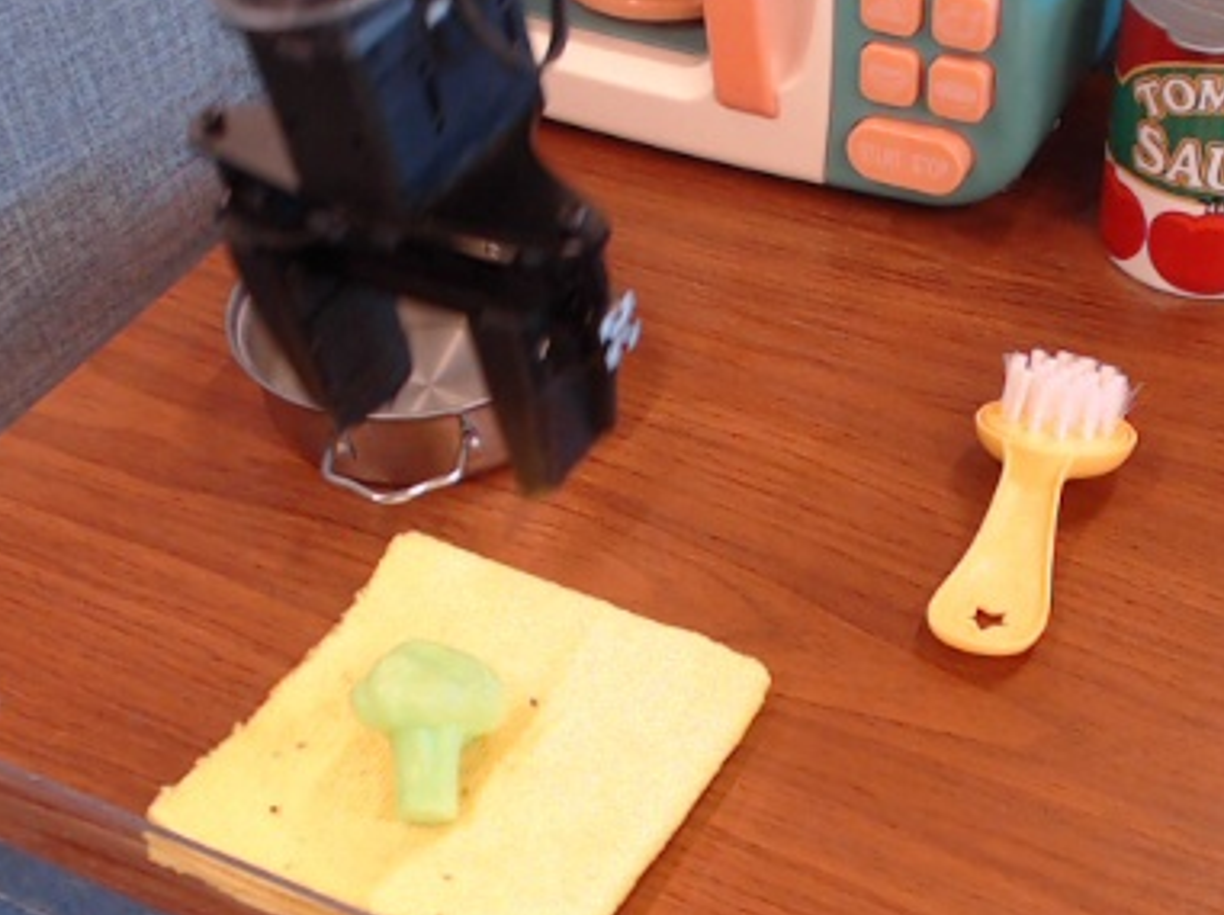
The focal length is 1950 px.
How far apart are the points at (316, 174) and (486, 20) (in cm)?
4.3
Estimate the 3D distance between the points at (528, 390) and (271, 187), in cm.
7.5
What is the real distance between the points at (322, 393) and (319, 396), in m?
0.002
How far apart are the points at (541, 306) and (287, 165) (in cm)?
6.3
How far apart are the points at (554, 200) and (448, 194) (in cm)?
2.2
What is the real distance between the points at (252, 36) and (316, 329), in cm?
8.5
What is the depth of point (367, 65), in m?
0.34
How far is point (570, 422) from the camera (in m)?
0.40
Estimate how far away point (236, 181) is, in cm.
40.4
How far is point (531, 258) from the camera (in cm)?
37.0
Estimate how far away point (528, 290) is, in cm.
36.8
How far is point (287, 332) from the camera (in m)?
0.41
